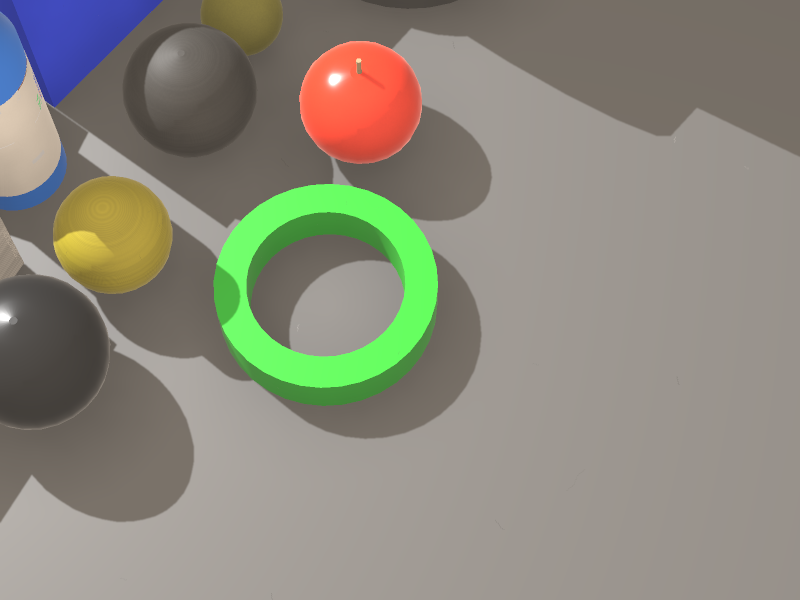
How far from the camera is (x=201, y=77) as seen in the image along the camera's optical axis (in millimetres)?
745

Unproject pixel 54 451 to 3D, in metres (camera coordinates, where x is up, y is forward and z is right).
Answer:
(-0.071, 0.734, -0.163)

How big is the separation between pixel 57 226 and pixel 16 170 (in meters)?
0.042

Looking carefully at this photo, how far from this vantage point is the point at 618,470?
72.9cm

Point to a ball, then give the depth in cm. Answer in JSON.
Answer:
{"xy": [189, 89], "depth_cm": 74.4}

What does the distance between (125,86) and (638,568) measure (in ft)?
1.103

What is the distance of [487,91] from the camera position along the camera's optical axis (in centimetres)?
81.4

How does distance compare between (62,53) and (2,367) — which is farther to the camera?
(62,53)

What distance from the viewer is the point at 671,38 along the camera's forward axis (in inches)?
32.58

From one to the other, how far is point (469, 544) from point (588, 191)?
19.4cm

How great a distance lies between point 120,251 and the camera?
72.3cm

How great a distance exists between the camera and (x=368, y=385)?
730mm

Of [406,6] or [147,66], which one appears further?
[406,6]

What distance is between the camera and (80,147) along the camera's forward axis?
802 mm

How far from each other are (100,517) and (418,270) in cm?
18.9

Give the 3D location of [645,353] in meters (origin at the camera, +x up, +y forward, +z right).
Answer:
(-0.026, 0.753, 0.119)

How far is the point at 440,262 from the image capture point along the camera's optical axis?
0.774m

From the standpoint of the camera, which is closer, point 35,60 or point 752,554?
point 752,554
